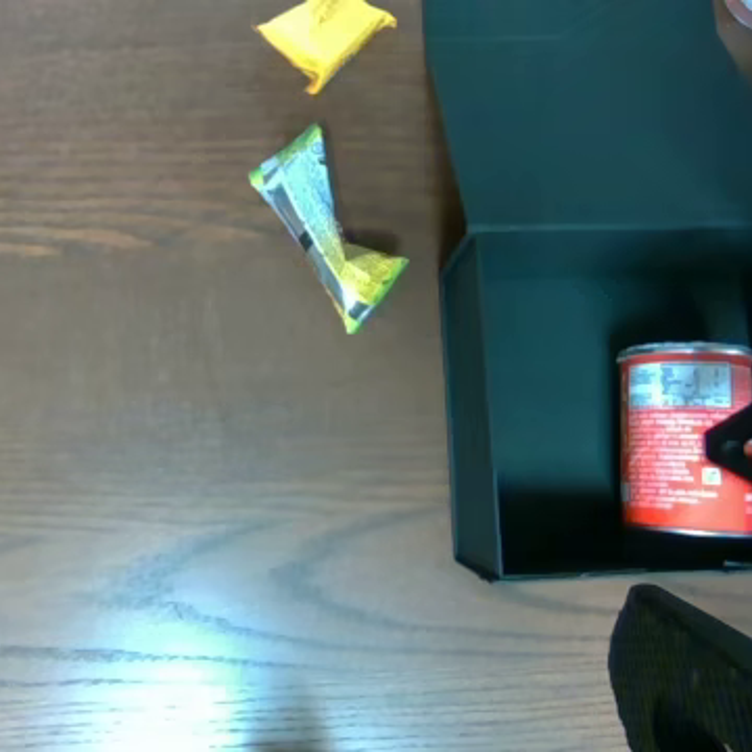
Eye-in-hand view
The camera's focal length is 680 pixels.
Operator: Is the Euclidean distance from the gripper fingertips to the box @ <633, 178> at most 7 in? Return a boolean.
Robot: false
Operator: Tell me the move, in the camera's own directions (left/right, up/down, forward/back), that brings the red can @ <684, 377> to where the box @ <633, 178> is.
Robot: 0.9 in left, then 4.3 in up, then 0.3 in forward
